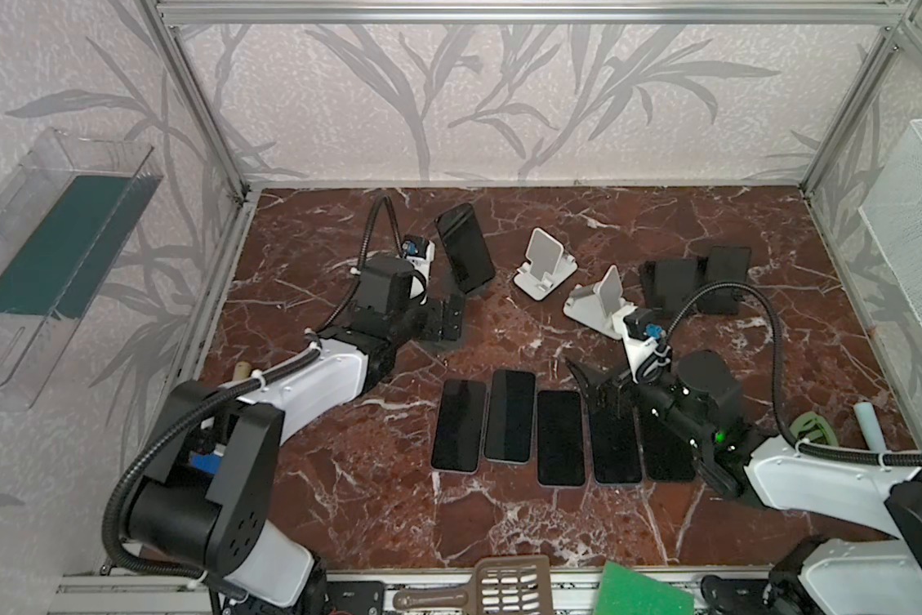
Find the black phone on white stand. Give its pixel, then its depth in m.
(512, 389), 0.964 m
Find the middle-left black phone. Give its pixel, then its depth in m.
(459, 401), 0.945 m
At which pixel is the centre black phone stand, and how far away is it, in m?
(668, 284), 1.005 m
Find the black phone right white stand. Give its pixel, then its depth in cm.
(665, 445), 74.0 cm
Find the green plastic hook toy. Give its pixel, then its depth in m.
(809, 428), 0.912 m
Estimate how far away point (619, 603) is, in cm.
75.1
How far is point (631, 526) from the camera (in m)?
0.828
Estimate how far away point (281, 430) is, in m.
0.488
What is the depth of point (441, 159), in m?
1.251
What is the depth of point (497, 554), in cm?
80.7
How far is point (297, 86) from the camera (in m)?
1.106
